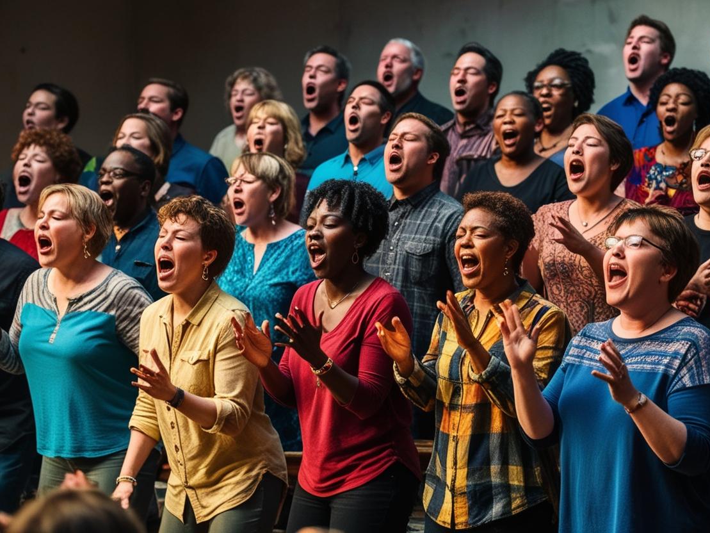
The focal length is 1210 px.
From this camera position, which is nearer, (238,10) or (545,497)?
(545,497)

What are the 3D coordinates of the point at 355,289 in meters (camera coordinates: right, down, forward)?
(0.00, 0.07, 3.94)

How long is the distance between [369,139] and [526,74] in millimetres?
2570

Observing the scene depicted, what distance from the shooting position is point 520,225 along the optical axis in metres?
3.78

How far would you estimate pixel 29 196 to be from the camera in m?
6.00

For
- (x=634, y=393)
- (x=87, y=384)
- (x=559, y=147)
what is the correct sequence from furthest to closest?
(x=559, y=147)
(x=87, y=384)
(x=634, y=393)

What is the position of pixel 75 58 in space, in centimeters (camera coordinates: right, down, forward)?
(-211, -157, 918)

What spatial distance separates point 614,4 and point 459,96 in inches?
78.5

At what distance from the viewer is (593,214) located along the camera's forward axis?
447 centimetres

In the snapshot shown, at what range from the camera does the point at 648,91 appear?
250 inches

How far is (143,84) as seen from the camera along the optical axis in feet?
31.3

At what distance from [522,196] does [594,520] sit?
2.24 m

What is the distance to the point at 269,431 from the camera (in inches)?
154

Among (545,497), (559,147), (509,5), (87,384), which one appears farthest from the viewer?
(509,5)

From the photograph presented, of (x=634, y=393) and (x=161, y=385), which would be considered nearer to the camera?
(x=634, y=393)

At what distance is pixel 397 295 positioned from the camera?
3836mm

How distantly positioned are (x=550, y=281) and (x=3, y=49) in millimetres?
5722

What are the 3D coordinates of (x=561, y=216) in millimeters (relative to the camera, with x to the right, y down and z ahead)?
(681, -163, 3963)

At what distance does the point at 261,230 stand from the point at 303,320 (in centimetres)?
152

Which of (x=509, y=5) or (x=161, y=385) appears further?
(x=509, y=5)

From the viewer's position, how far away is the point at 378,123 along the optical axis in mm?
5948

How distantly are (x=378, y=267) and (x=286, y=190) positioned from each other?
22.6 inches

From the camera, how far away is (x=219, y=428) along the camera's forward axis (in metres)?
3.69
